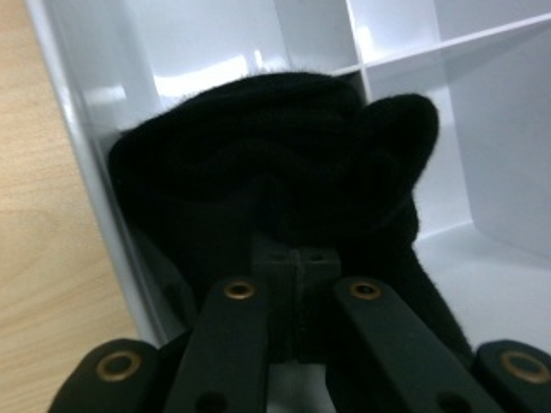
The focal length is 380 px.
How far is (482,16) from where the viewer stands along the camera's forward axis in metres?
0.130

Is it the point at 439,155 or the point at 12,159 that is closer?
the point at 12,159

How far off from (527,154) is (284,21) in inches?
3.71

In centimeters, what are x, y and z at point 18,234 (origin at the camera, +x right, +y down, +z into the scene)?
(-9.5, 1.1, 13.0)

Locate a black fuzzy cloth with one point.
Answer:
[276,162]

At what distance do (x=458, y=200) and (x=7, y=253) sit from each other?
0.180 metres

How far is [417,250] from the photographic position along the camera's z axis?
161 millimetres

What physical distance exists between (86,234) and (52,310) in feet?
0.108

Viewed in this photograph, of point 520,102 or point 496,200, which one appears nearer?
point 520,102

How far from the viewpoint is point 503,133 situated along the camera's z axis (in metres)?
0.136

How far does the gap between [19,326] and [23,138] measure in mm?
71

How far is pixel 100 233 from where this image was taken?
137mm

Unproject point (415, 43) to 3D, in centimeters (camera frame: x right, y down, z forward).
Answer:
(5.5, -6.4, 15.0)

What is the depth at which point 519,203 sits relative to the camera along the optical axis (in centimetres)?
13.9

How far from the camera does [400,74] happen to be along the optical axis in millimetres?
150

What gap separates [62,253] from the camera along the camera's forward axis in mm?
135

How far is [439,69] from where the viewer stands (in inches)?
6.02
